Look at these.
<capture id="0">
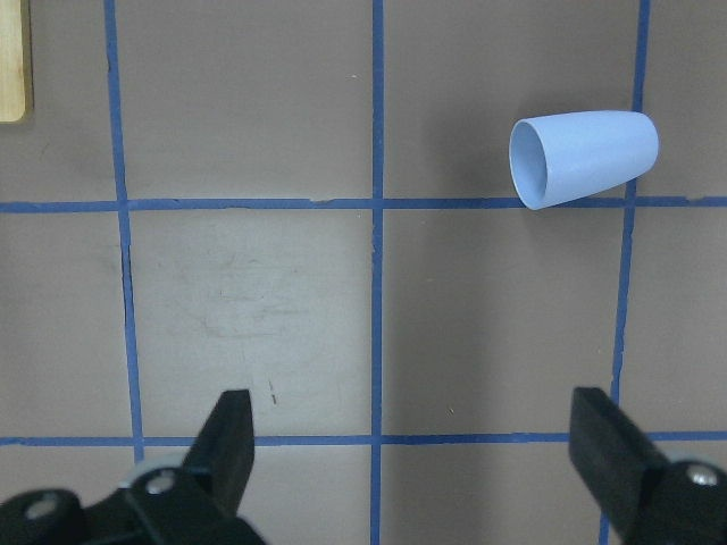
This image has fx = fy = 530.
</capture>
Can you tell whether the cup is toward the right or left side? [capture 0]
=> right
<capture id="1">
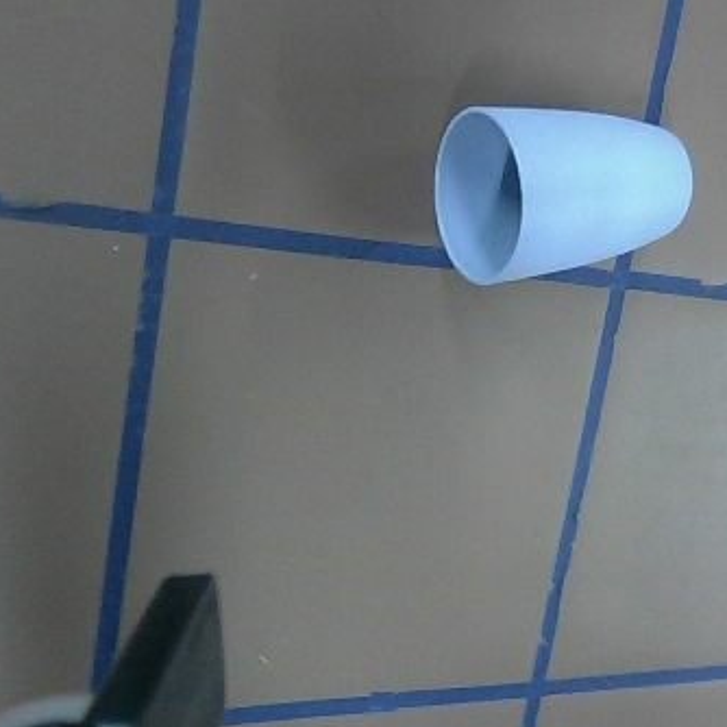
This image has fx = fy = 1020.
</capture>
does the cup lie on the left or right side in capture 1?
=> right
